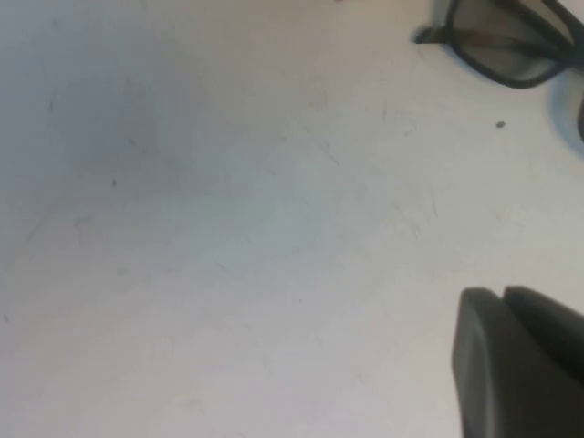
Question: depth from camera for the point at (338, 275)
Use a full sentence.
Answer: Measured from the camera, the point at (338, 275) is 296 millimeters away.

Question: depth from camera for the point at (432, 158)
Use a full sentence.
Answer: Measured from the camera, the point at (432, 158) is 298 millimeters away.

Question: depth from camera for the point at (192, 151)
Use a full sentence.
Answer: Measured from the camera, the point at (192, 151) is 303 millimeters away.

Question: depth from camera for the point at (129, 154)
Use a full sentence.
Answer: Measured from the camera, the point at (129, 154) is 304 millimeters away.

Question: depth from camera for the point at (504, 165)
Use a full sentence.
Answer: Measured from the camera, the point at (504, 165) is 295 millimeters away.

Question: depth from camera for the point at (512, 314)
Use a full sentence.
Answer: Measured from the camera, the point at (512, 314) is 97 millimeters away.

Question: How far from the camera would you say the point at (316, 43) is? Use a full sentence.
Answer: The point at (316, 43) appears at a camera distance of 304 millimeters.

Question: How far apart, point to point, are the point at (504, 165) and the point at (338, 275)? Use a full sentence.
Answer: The actual distance between the point at (504, 165) and the point at (338, 275) is close to 105 millimeters.

